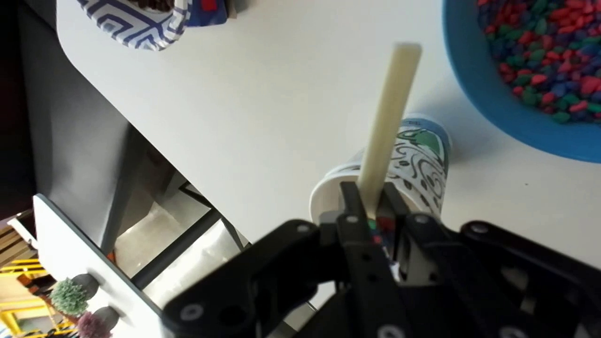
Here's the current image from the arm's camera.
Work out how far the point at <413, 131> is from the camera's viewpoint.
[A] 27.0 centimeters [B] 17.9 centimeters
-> [A]
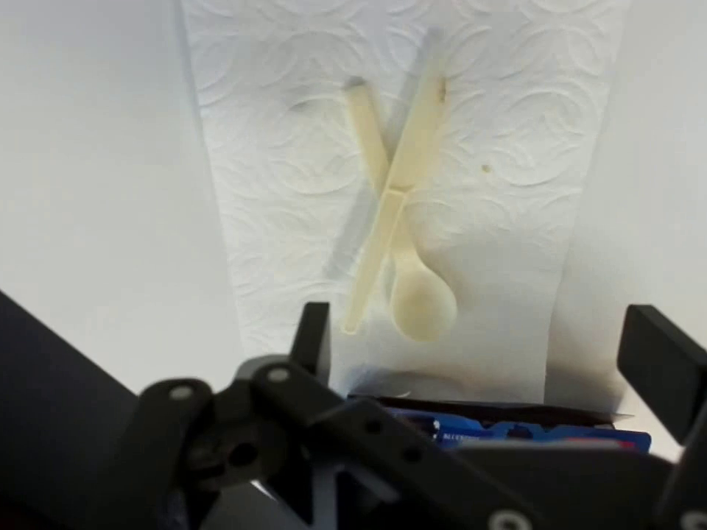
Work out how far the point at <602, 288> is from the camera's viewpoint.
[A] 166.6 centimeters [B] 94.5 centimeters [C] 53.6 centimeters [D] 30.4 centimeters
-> [D]
